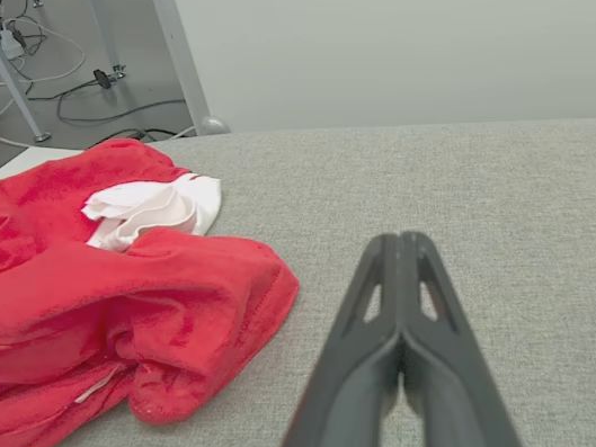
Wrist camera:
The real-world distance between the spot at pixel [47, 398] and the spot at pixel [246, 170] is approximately 22 centimetres.
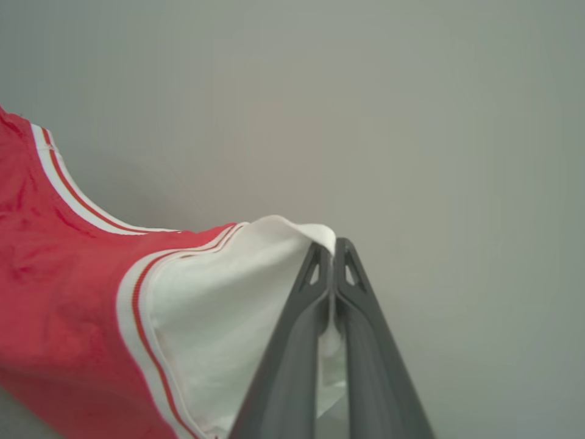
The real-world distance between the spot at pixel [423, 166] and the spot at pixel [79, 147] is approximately 44 centimetres.
